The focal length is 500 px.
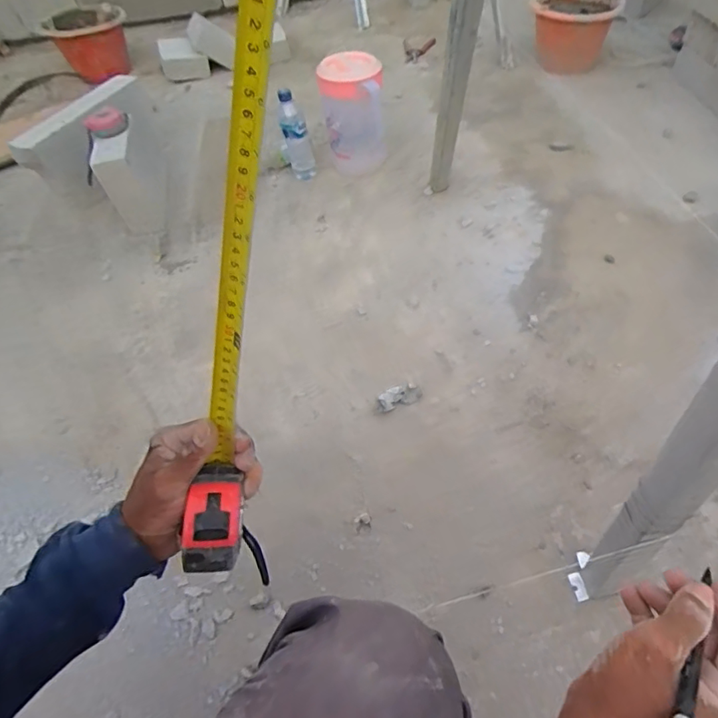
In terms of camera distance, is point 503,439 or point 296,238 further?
point 296,238

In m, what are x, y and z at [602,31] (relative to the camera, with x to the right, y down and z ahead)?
(0.787, -1.058, 1.481)

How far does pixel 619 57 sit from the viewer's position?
1.635 metres

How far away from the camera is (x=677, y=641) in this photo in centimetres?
30.7

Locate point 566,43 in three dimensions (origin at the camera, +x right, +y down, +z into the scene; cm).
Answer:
(68.5, -104.2, 152.9)

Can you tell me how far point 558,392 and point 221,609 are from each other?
1.979 ft

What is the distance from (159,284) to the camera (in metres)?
1.185

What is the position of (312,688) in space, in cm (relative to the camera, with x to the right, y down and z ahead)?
(-2.2, 17.0, 27.8)

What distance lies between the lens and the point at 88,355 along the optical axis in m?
1.070

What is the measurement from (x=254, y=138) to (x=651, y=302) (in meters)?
0.915

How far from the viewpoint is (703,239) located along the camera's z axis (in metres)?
1.013

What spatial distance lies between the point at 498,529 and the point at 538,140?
1.113 meters

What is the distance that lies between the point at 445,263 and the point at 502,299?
0.160m

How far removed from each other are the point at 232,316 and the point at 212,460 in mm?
148

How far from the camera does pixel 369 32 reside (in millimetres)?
2189

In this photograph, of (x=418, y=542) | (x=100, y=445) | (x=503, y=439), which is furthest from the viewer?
(x=100, y=445)

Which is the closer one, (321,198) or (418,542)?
(418,542)

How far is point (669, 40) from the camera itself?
1.684m

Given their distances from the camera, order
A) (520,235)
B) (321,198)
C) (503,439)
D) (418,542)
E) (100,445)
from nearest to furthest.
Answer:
1. (418,542)
2. (503,439)
3. (100,445)
4. (520,235)
5. (321,198)

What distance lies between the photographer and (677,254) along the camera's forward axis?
0.999m

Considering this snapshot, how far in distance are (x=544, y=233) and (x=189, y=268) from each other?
831 mm

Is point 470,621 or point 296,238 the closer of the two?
point 470,621

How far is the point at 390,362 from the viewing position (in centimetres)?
92.4
